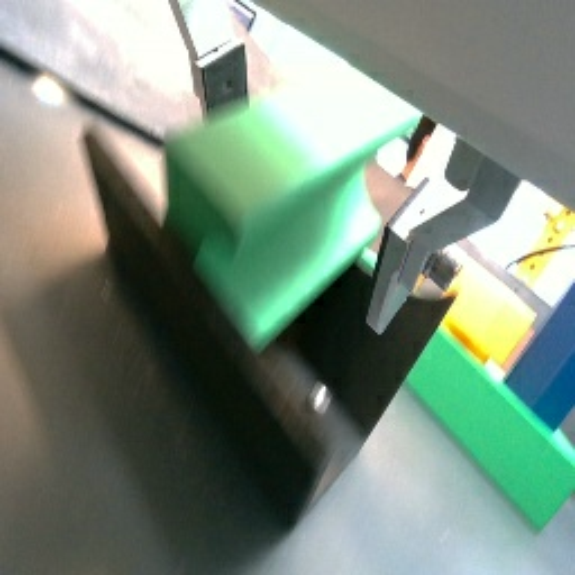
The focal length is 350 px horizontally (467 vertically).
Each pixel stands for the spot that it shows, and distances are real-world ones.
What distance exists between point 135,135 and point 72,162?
0.14 meters

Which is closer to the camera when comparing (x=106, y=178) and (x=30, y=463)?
(x=30, y=463)

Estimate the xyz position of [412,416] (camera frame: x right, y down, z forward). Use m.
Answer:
(0.100, 0.074, 0.267)

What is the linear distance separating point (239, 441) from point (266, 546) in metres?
0.02

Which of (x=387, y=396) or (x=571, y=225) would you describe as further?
(x=571, y=225)

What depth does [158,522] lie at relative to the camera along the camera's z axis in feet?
0.28

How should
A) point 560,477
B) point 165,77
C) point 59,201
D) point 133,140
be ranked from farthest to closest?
point 165,77
point 133,140
point 560,477
point 59,201

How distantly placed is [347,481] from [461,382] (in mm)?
193

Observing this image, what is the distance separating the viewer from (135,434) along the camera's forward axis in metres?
0.10

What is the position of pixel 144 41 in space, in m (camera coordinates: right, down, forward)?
(-0.135, -0.183, 0.345)

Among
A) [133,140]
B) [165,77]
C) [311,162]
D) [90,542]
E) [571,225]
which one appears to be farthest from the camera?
[571,225]

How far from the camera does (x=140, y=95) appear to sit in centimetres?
33.1

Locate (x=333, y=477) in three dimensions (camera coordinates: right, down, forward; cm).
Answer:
(2.0, 5.4, 13.2)

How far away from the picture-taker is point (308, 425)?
0.08 m

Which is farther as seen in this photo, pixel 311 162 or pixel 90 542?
pixel 311 162

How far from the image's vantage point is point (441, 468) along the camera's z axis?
0.761ft

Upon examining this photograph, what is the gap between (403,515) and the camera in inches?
6.27

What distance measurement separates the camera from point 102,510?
7.9cm

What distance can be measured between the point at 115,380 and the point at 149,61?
1.039ft

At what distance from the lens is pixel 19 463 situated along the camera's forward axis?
0.07m

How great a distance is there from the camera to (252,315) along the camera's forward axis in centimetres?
12.9

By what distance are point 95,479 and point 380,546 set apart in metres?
0.10

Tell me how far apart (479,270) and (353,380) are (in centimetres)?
19.8
